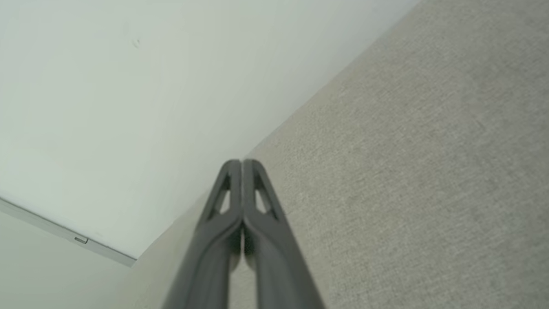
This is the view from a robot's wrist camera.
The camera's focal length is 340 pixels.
From where this photo was taken, how far away is the spot at (311,213)? [millimetres] 311 mm
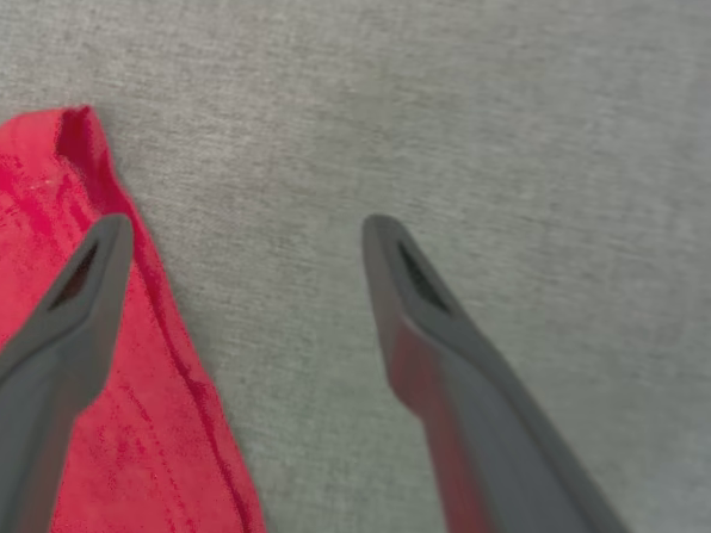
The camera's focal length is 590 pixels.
From where this photo was taken, how far away is the spot at (616,4)? [millimetres] 160 mm
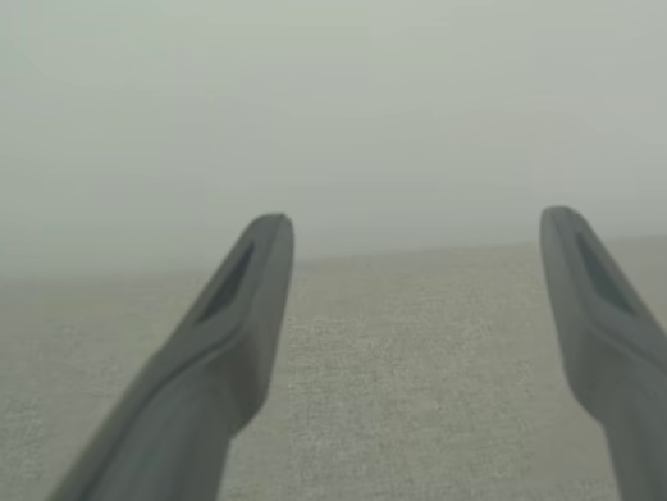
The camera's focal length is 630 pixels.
From where this photo was taken, how far away is the spot at (497,396)? [millimetres] 311 mm
